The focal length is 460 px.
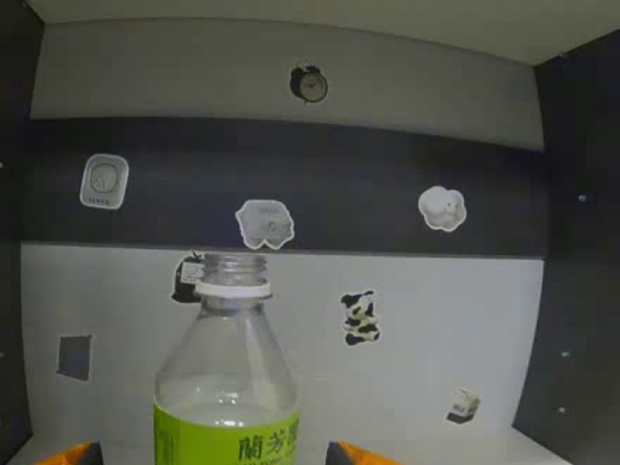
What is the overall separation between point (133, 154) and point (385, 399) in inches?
12.31

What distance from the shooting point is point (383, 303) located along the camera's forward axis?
364 millimetres

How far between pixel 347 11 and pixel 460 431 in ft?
1.46

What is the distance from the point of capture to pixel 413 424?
1.243ft

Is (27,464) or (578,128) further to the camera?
(578,128)

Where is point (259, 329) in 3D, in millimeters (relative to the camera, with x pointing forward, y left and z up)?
(166, 18, -41)

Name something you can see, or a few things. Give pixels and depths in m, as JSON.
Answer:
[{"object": "bottle", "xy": [226, 445], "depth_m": 0.141}]

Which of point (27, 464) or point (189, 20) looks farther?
point (189, 20)

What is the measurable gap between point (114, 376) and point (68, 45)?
1.028 feet

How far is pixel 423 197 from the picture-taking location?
372mm

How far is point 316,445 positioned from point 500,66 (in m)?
0.44

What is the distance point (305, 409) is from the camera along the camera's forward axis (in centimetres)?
35.0

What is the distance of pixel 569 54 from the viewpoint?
354 millimetres

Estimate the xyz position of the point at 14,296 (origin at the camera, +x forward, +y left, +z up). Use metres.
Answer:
(0.285, 0.222, -0.055)

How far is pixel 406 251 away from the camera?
36.8 cm

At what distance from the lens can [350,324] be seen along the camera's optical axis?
0.36m

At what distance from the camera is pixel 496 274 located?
39.4cm
